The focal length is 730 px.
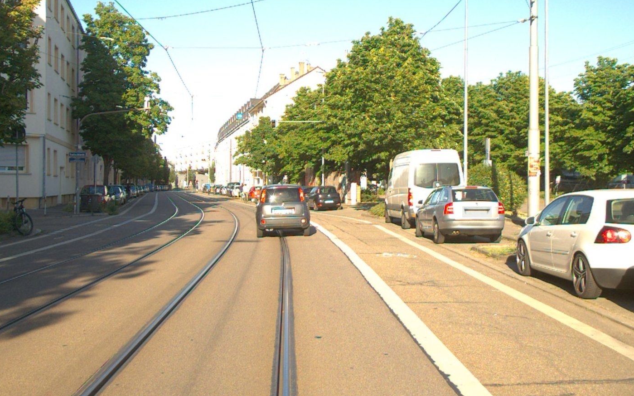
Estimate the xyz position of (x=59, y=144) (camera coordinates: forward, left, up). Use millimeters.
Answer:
(47621, 16922, 3322)

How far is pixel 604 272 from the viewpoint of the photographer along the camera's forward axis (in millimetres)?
9885

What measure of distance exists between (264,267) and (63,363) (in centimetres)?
749

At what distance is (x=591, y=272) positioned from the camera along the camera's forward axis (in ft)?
33.3

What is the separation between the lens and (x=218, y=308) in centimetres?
921

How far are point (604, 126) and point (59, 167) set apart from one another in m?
39.7

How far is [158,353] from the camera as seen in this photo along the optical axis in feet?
22.2

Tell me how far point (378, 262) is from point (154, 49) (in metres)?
45.4

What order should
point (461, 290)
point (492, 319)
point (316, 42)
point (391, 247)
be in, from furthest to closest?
point (316, 42), point (391, 247), point (461, 290), point (492, 319)

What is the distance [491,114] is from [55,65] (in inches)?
1592

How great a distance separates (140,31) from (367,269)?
4584 centimetres

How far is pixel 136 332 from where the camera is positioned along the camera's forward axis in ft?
25.2

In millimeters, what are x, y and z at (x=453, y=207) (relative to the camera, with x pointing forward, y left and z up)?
(18707, -3471, -228)

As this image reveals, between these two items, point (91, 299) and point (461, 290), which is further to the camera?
point (461, 290)

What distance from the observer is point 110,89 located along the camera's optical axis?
51.6 meters

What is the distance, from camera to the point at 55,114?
46944 millimetres

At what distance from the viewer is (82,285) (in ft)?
37.2

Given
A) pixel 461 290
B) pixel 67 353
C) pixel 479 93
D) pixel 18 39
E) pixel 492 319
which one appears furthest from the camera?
pixel 479 93

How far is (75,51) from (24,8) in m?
36.6

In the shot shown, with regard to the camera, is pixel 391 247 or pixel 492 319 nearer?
pixel 492 319

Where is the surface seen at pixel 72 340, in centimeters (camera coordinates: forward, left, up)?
(732, 246, -137)

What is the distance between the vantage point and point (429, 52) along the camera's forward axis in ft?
161

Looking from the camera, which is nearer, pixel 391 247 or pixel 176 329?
pixel 176 329
